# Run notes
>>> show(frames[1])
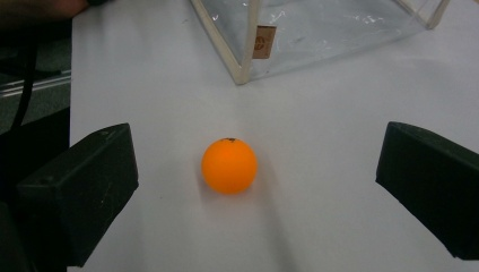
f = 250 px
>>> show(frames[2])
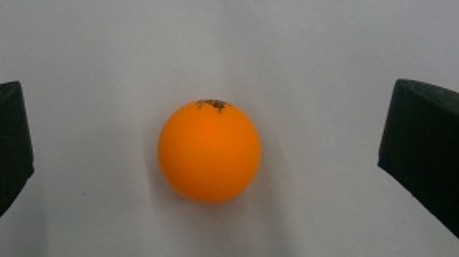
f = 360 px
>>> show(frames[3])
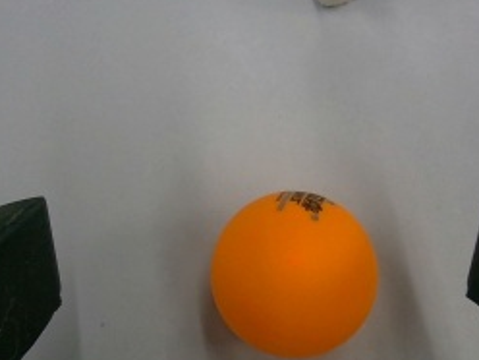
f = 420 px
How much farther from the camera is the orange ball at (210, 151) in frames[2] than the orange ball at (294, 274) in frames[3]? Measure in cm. 3.7 centimeters
